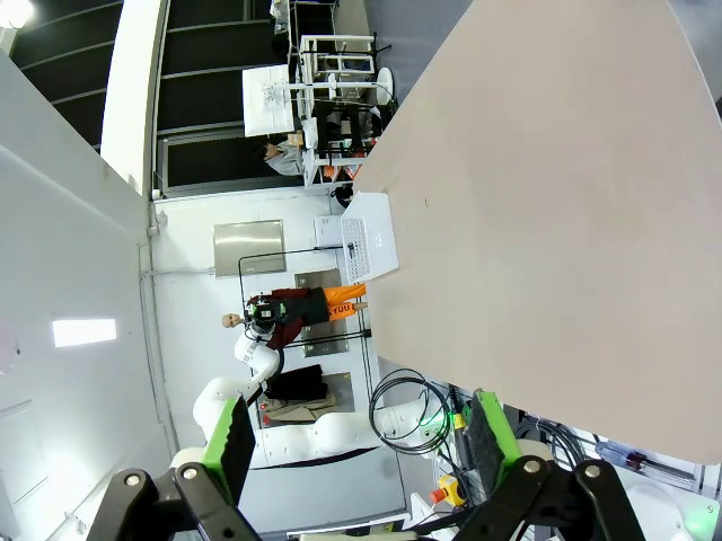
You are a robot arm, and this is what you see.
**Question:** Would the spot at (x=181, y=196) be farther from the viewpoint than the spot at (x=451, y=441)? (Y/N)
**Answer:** Y.

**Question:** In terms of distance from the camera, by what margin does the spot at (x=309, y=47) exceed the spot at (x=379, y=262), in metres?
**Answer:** 2.19

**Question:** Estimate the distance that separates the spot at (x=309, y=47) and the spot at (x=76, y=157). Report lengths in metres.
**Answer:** 2.24

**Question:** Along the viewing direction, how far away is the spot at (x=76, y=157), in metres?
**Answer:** 2.36

